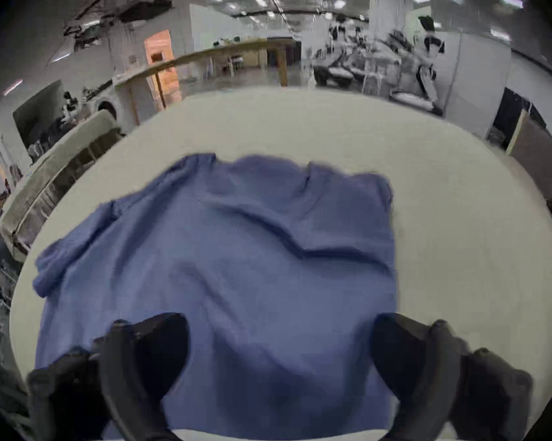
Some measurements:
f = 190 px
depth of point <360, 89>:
2.62 metres.
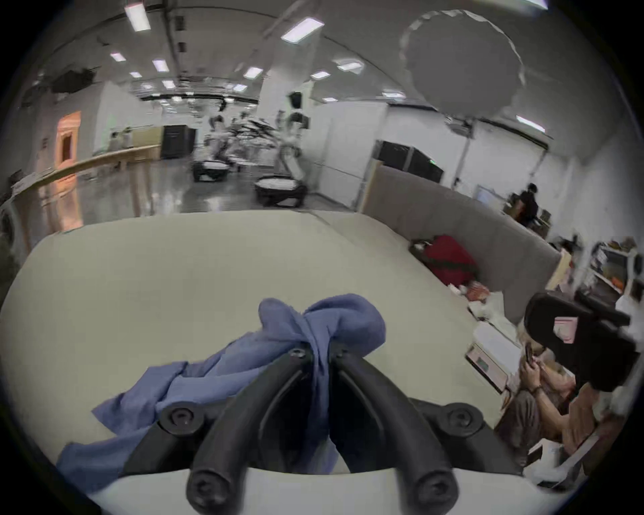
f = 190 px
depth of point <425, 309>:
0.50 metres.
